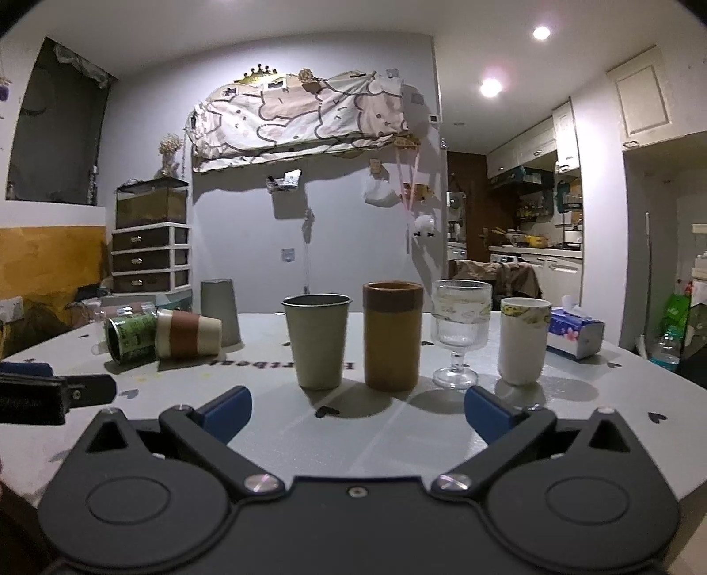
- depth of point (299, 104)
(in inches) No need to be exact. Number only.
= 48
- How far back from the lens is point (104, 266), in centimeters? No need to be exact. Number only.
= 133
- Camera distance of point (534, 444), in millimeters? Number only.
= 70
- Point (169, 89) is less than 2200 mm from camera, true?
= Yes.
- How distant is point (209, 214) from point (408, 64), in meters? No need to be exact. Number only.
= 1.15
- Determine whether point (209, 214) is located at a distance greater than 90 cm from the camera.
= Yes.
